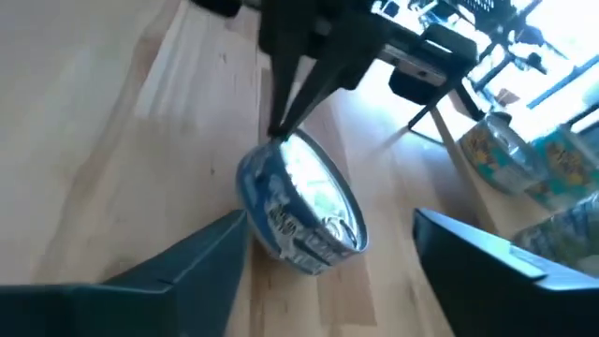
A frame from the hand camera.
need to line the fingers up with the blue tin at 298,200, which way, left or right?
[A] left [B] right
[A] left
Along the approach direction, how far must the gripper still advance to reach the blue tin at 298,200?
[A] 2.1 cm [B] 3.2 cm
[B] 3.2 cm
